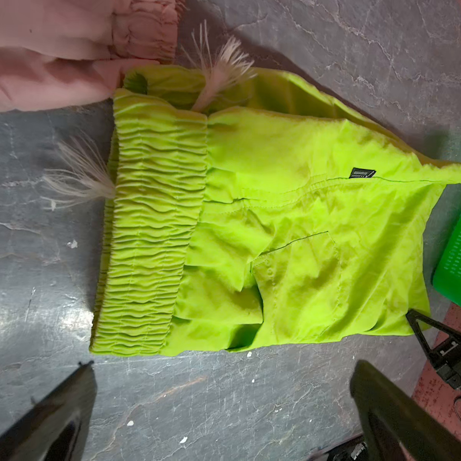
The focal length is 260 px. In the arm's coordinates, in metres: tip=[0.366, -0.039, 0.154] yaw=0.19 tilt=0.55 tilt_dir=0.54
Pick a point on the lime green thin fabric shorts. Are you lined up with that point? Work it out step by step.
Lime green thin fabric shorts: pixel (266, 215)
Going straight down, the gripper lands at: (148, 270)
Error right in the image: about 0.121 m
Error up in the image: about 0.016 m
Image right, in the arm's axes = (cos(yaw), sin(yaw)) = (cos(0.19), sin(0.19)) = (0.982, 0.189)
Image up, in the arm's axes = (-sin(yaw), cos(yaw)) = (-0.189, 0.982)
Move = error right * image right + error up * image up = 0.121 * (0.982, 0.189) + 0.016 * (-0.189, 0.982) = (0.116, 0.039) m
New position = tip + move = (0.366, -0.039) + (0.116, 0.039) = (0.482, 0.000) m
Distance to move = sqrt(0.116^2 + 0.039^2) = 0.122 m
Lined up (within 0.02 m)? 0.122 >= 0.02, so no
